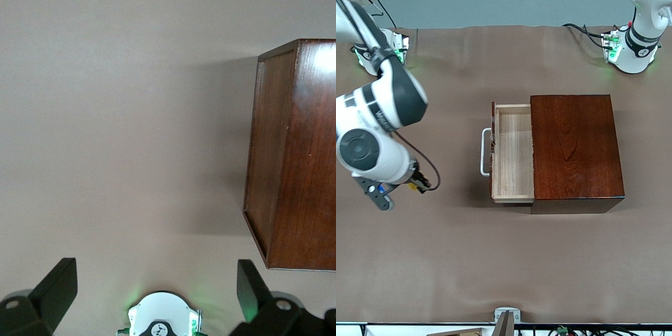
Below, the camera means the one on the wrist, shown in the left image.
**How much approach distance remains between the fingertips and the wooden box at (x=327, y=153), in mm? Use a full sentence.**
In the pointing direction, the distance still to close between the jaws and the wooden box at (x=327, y=153) is 227 millimeters.

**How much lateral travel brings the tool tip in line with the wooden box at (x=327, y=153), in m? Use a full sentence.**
For the fingers to line up with the wooden box at (x=327, y=153), the hand should shift 0.227 meters right.

